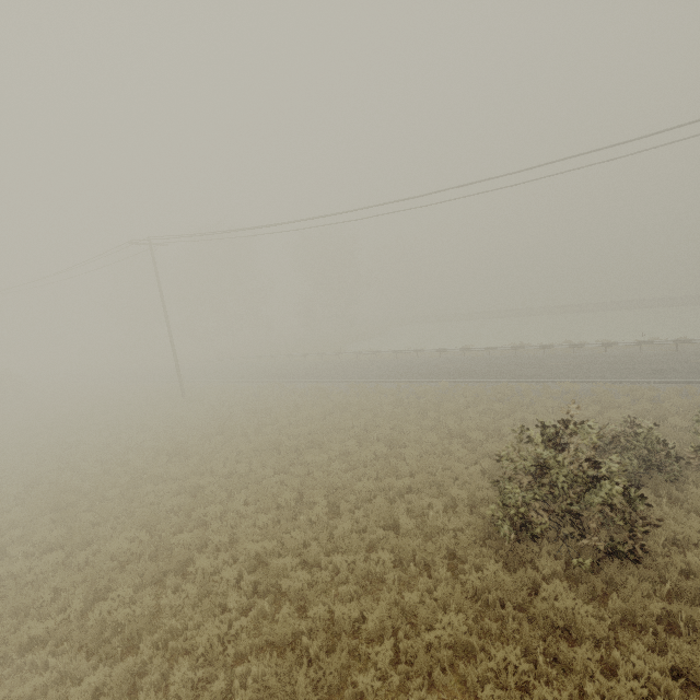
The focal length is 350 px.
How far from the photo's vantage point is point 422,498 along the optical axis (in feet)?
36.9

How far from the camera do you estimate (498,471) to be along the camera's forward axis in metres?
11.9

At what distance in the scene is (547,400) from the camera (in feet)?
56.0

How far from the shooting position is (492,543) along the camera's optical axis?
857 centimetres

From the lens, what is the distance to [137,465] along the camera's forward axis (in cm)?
1543

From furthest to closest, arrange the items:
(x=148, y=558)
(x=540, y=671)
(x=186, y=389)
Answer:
(x=186, y=389), (x=148, y=558), (x=540, y=671)

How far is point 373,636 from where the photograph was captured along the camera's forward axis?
7.02m

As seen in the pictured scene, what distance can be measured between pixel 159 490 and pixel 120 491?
202 centimetres

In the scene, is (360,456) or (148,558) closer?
(148,558)

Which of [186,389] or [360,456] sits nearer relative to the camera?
[360,456]

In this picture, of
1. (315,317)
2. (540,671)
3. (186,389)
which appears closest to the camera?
(540,671)

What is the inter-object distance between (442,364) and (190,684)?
23819 millimetres

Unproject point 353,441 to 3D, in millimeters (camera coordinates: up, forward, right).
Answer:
(-4012, 15375, 168)

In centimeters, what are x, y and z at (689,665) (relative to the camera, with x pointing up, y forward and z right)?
(-500, 554, 538)

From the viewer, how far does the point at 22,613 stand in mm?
8234

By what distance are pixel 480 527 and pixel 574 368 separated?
57.0 feet

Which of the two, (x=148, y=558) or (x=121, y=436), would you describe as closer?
(x=148, y=558)

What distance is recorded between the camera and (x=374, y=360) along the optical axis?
32531 millimetres
